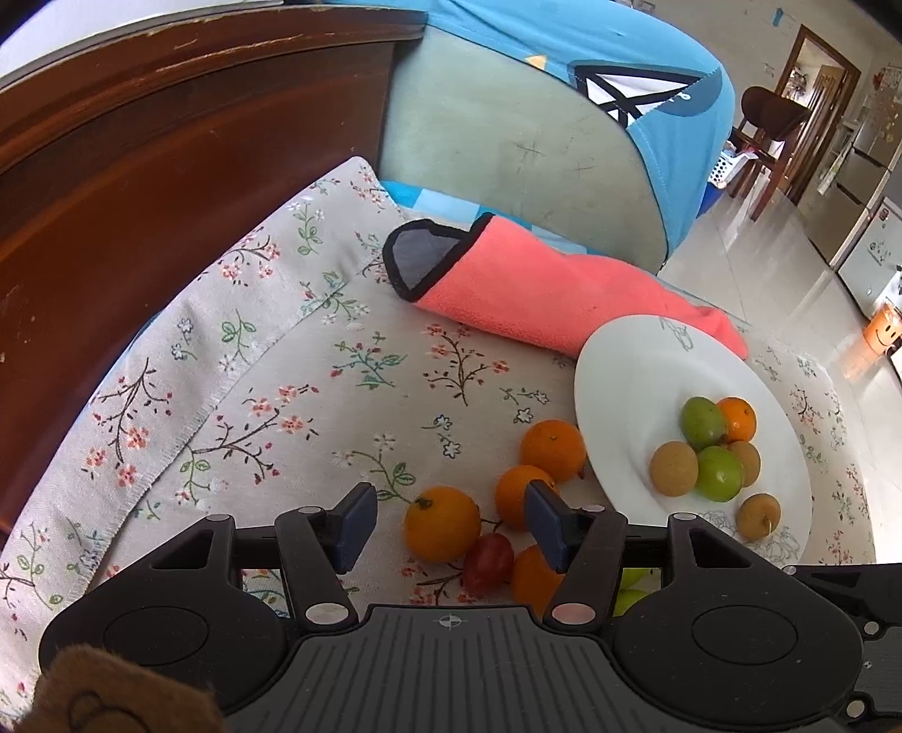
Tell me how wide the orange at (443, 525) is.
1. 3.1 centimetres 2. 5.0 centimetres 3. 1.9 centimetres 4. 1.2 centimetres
1. 3.1 centimetres
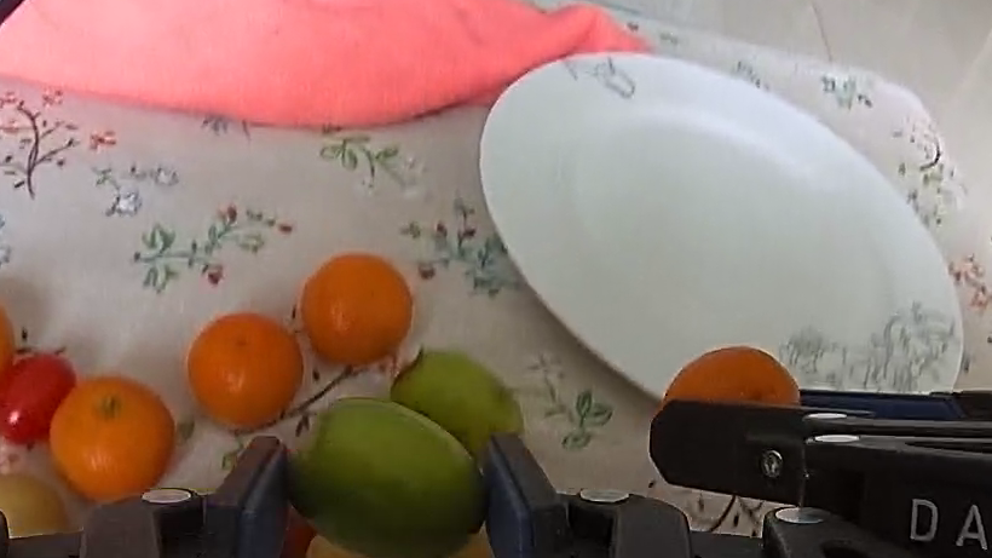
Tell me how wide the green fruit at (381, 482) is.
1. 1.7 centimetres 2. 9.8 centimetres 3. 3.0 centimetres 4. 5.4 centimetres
3. 3.0 centimetres
